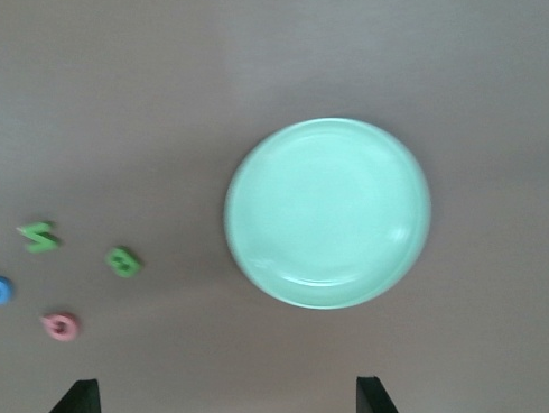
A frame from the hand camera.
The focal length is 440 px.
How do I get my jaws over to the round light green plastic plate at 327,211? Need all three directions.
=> 87 mm right, 42 mm up and 296 mm forward
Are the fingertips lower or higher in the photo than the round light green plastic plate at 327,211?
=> lower
